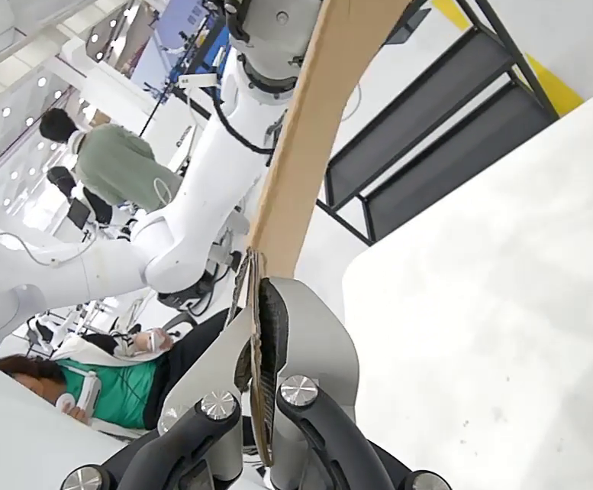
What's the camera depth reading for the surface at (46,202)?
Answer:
480.4 cm
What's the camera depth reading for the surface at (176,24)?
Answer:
428.8 cm
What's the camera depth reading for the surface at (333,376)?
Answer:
9.1 cm
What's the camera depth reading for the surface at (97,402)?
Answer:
107.3 cm
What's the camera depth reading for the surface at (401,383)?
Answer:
48.9 cm
